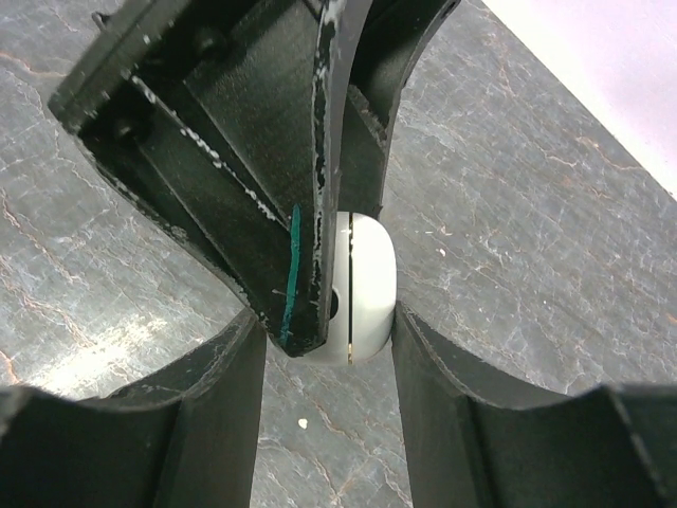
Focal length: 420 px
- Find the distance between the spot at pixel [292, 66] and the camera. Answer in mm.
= 92
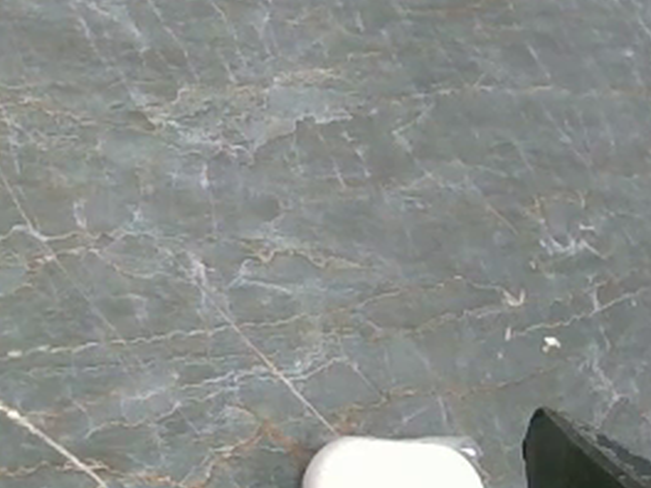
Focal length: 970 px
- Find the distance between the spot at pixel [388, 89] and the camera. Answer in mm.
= 447
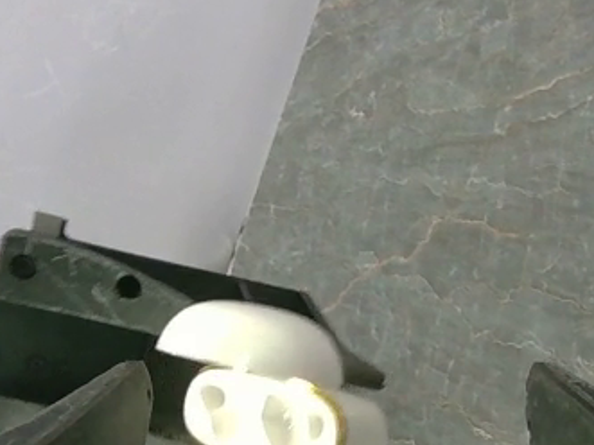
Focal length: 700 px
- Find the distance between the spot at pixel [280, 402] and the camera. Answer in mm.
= 166
